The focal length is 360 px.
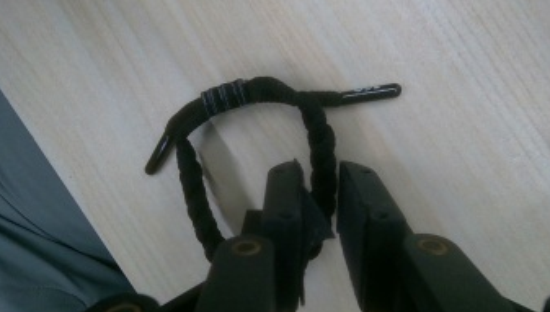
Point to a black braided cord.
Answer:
(268, 93)

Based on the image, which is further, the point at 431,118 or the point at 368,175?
the point at 431,118

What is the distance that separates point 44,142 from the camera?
0.14 metres

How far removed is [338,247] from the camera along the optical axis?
119mm

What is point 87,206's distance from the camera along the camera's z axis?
0.454ft

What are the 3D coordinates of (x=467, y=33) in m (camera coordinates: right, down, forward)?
(0.057, -0.036, 0.103)

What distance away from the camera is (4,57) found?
13.9cm

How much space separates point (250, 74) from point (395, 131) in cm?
5.1

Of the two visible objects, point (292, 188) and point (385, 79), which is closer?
point (292, 188)

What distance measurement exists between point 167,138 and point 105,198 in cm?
3.7

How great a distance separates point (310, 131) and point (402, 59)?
0.04 metres

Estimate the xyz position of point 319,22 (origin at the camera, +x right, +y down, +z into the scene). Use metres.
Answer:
(0.014, -0.042, 0.112)

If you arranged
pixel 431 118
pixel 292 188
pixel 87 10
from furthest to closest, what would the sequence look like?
pixel 87 10 → pixel 431 118 → pixel 292 188

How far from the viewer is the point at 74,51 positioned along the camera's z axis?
0.433 ft

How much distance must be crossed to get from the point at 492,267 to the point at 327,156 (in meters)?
0.07

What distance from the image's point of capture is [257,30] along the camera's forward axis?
0.383 feet

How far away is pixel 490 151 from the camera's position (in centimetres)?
10.5

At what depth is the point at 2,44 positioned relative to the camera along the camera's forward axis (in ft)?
0.45
